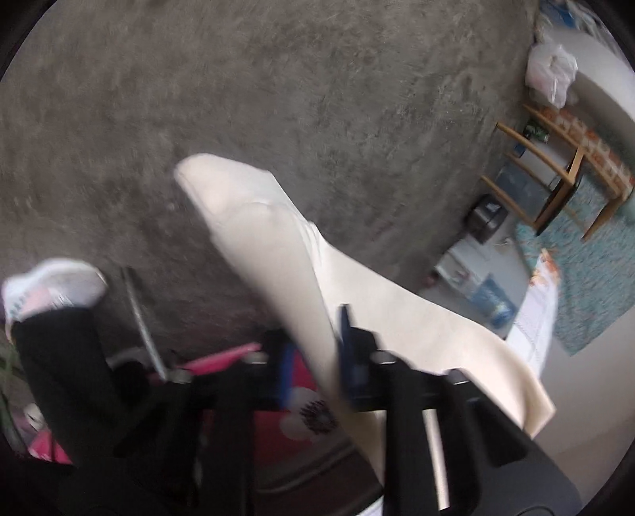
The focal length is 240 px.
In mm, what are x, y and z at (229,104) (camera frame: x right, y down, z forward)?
(-105, -175, 236)

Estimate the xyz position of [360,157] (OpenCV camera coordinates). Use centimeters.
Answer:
(8.3, -18.3, 44.3)

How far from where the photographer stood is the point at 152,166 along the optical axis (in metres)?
0.226

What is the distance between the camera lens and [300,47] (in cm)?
22.3

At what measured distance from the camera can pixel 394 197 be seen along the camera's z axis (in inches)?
24.71

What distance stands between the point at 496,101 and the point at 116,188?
3.681ft

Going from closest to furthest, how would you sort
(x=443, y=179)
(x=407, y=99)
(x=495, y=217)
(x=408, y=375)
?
(x=408, y=375) → (x=407, y=99) → (x=443, y=179) → (x=495, y=217)

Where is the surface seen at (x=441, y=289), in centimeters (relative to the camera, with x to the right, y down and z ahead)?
(115.3, 34.4, 205.9)

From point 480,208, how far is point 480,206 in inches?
0.76

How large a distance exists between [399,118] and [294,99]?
0.834 ft

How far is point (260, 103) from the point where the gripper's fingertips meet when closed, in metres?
0.267

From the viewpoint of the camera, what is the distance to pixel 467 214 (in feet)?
4.137

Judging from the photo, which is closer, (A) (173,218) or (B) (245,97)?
(B) (245,97)

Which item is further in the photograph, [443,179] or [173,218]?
[443,179]

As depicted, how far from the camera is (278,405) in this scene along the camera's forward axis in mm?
67

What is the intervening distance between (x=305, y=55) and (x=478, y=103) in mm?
659

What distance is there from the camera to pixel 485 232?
124.9cm

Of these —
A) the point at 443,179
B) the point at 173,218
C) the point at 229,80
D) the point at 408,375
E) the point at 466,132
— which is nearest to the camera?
the point at 408,375

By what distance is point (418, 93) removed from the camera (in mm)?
394

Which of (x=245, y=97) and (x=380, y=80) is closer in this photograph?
(x=245, y=97)

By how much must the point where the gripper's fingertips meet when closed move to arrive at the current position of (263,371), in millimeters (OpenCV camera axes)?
(-19, 7, -54)

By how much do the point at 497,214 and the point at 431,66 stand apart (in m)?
1.231

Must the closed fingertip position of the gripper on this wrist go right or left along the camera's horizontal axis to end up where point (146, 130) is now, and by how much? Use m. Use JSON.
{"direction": "left", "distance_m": 0.189}

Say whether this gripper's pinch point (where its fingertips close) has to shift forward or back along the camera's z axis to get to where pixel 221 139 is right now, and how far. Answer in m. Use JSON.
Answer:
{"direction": "forward", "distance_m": 0.132}

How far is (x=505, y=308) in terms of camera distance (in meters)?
1.394

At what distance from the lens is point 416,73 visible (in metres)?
0.350

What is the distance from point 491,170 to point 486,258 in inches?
32.15
